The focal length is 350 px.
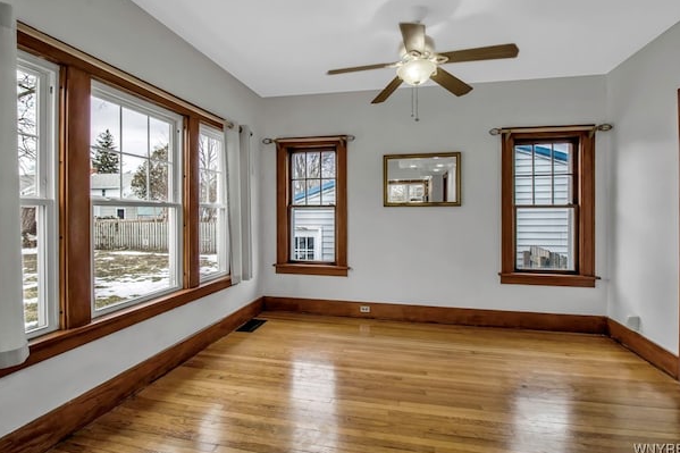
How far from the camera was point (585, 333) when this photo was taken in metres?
3.76

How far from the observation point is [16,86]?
162 cm

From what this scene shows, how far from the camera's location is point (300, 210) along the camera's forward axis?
453 cm

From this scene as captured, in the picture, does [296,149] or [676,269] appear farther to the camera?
[296,149]

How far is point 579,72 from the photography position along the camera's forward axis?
362 cm

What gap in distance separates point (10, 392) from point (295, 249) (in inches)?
121

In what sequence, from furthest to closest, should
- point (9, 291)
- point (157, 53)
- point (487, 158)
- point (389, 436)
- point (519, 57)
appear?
point (487, 158)
point (519, 57)
point (157, 53)
point (389, 436)
point (9, 291)

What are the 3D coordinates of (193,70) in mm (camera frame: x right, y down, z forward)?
(-1331, -1414, 3114)

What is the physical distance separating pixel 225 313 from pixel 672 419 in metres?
3.66

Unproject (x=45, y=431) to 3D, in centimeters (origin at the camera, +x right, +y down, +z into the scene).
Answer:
(-161, 112, 190)

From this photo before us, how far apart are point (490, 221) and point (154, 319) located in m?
3.49

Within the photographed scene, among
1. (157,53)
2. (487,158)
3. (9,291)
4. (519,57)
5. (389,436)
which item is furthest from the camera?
(487,158)

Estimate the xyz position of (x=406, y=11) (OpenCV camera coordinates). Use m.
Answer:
(0.49, -1.58, 2.52)

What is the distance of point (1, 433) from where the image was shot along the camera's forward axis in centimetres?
170

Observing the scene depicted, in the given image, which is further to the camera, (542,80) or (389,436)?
(542,80)

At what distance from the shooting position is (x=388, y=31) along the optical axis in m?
2.81

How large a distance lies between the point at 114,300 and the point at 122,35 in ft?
6.06

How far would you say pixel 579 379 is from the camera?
2.73 m

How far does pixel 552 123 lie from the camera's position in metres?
3.78

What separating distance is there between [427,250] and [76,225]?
3.33 metres

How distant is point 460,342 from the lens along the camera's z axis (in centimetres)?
351

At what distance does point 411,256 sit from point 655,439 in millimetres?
2503

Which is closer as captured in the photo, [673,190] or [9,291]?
[9,291]
